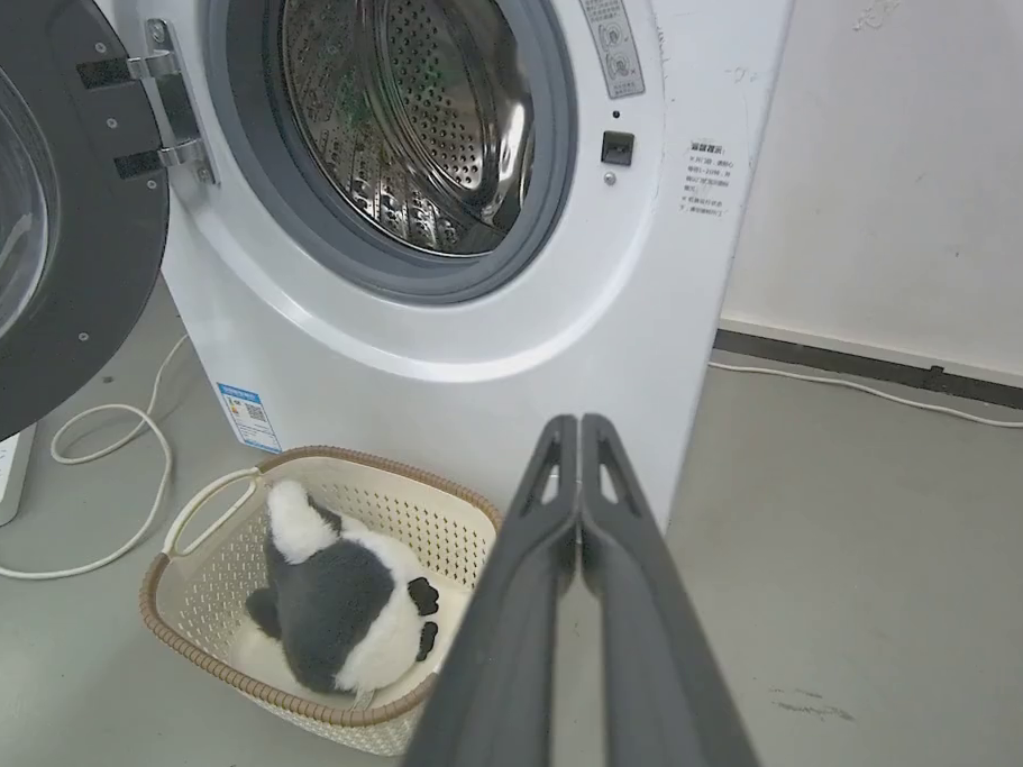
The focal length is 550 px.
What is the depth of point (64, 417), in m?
0.865
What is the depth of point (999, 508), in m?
0.776
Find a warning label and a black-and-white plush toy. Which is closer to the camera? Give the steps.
Warning label: pixel (711, 166), depth ≈ 36.8 cm
Black-and-white plush toy: pixel (347, 604), depth ≈ 50.2 cm
Comparison: 36.8 < 50.2
Closer: warning label
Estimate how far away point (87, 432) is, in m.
0.840
